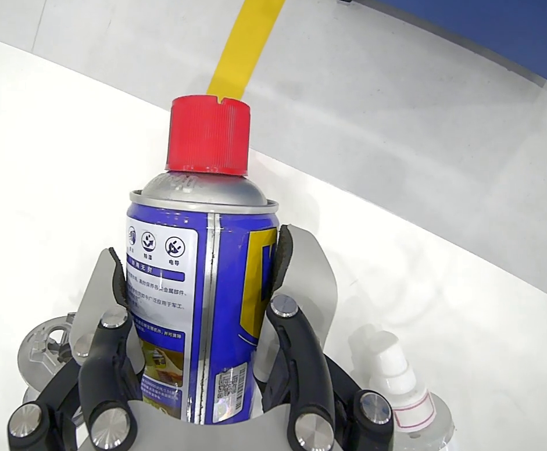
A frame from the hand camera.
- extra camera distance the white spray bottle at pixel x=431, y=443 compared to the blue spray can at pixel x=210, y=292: 0.03 m.
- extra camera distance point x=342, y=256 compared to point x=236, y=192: 0.05 m.
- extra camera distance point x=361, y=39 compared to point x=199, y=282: 0.72 m.
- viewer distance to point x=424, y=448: 0.12 m.
